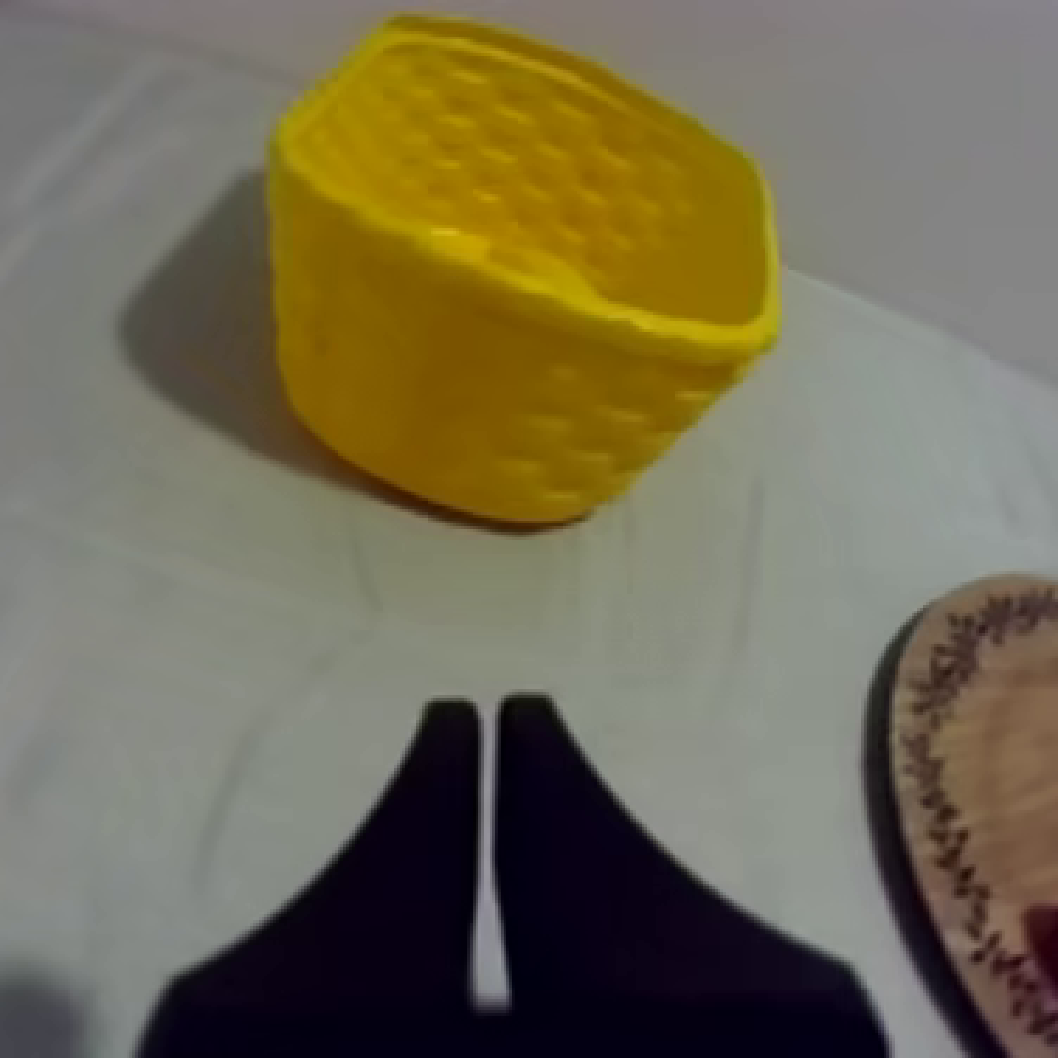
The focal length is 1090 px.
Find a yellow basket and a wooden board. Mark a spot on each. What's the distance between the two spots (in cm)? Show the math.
Yellow basket: pixel (521, 229), depth ≈ 55.5 cm
Wooden board: pixel (1028, 659), depth ≈ 45.5 cm
Gap in the image plane ≈ 31.8 cm
Depth gap = 55.5 - 45.5 = 10.0 cm
Distance = √(gap in the image plane² + depth gap²) = √(31.8² + 10.0²) = 33.3 cm
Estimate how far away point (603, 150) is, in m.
0.520
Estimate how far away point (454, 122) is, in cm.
50.8
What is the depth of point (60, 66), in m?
0.609
